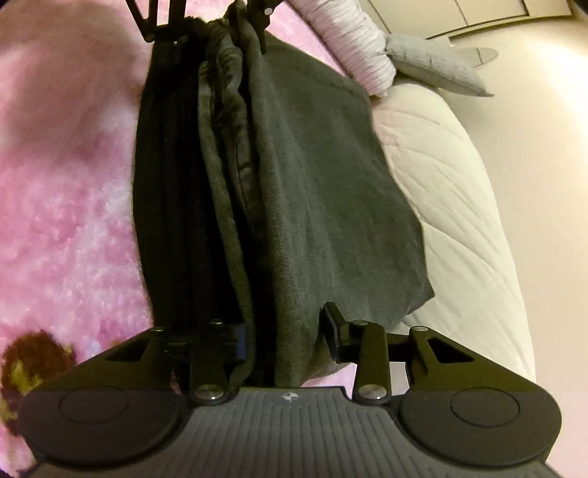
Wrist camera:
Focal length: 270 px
Estimate how far from the lens the spot at pixel [477, 76] is.
roughly 630mm

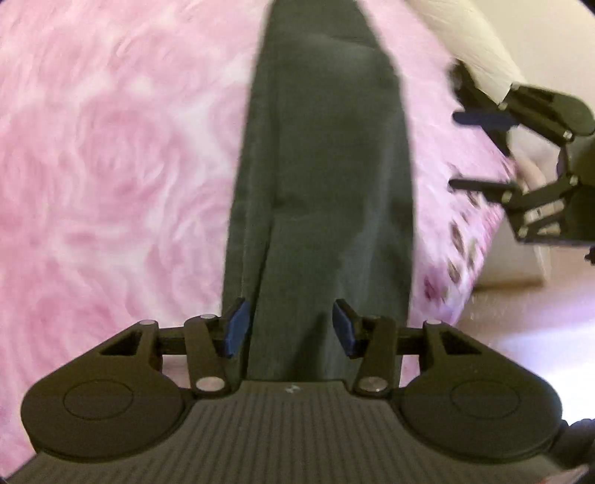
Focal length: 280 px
Estimate how far from the lens the spot at pixel [182, 291] is.
roughly 179mm

